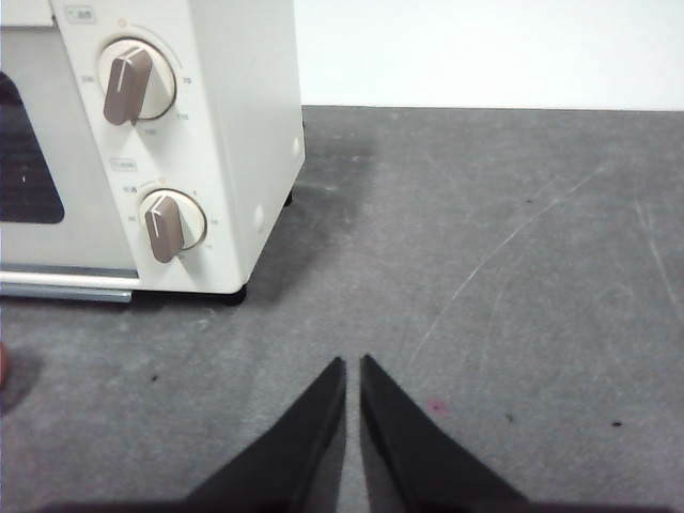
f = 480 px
measured depth of the egg near (3, 367)	261 millimeters.
sideways alignment to the egg near (3, 367)	Left by 188 millimeters.
